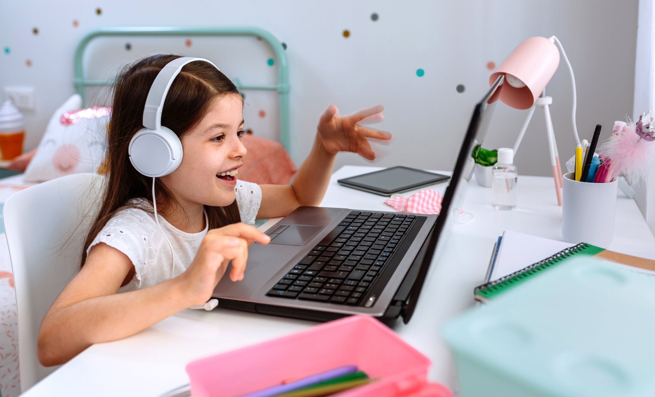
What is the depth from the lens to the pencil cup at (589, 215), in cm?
81.9
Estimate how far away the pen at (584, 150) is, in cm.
94.2
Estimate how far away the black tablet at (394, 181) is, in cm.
127.3
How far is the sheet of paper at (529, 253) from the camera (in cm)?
71.1
